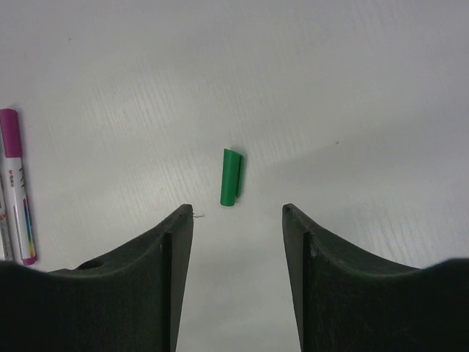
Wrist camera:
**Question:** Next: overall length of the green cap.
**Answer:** 4 cm.

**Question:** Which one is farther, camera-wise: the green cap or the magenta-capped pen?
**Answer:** The magenta-capped pen.

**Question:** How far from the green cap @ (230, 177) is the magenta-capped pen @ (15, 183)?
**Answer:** 20 cm.

